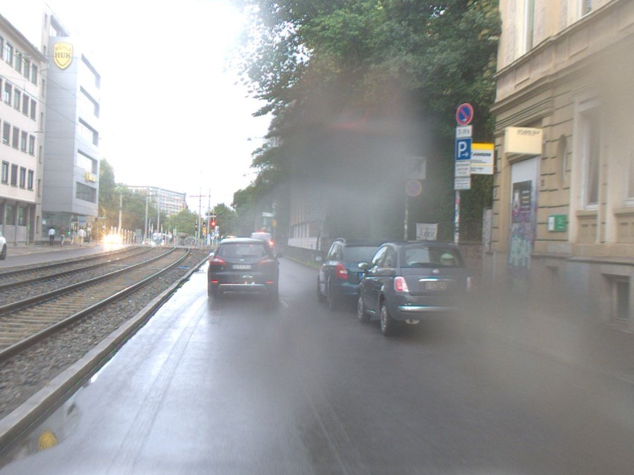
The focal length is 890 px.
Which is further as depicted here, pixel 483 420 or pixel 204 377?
pixel 204 377

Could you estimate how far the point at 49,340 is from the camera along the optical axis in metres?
12.3

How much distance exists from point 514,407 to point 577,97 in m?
10.4

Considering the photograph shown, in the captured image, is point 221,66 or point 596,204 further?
point 221,66

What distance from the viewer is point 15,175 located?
7288 cm

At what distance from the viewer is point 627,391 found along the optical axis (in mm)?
9230

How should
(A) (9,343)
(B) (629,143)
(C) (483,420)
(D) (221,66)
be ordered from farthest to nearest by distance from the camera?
(D) (221,66), (B) (629,143), (A) (9,343), (C) (483,420)

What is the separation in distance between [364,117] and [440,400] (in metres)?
22.2

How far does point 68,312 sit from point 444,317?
23.6ft

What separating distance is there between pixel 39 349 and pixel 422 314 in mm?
5965

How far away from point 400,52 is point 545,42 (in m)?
4.75

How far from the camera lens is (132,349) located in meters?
12.0

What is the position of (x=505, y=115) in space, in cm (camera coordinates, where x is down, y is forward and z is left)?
(-274, 2146, -446)

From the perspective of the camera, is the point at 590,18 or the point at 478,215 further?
the point at 478,215

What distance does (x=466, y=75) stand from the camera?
24.1 metres

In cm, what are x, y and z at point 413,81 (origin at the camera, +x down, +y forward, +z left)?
(-368, 2227, -238)

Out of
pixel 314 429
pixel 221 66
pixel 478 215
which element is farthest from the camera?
pixel 221 66

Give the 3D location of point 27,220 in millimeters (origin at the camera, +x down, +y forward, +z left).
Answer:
(-1424, 77586, 25811)

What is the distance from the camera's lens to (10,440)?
6275mm

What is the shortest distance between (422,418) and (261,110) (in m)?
28.4

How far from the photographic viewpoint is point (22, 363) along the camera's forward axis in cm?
1012

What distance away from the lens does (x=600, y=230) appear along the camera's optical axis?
16.2m

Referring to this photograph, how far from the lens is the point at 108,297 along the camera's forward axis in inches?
836
